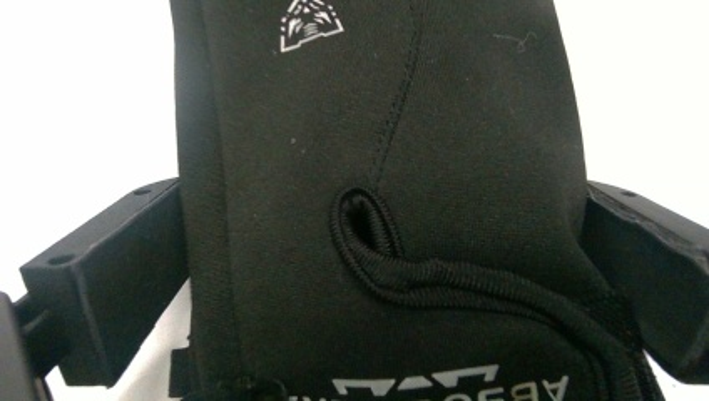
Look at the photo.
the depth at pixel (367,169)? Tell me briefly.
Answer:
The camera is 7.1cm from pixel (367,169).
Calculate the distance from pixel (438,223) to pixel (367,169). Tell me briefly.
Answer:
Just about 1.7cm.
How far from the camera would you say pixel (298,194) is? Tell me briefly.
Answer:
About 7.1cm.
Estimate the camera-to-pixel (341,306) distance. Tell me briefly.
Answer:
Roughly 6.5cm.
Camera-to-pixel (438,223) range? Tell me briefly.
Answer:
7.0cm or so.
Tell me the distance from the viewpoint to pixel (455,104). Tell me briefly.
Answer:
Depth: 7.7cm.
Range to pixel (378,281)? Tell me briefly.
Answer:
The camera is 6.5cm from pixel (378,281).
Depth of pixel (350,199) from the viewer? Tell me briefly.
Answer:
Close to 7.0cm.
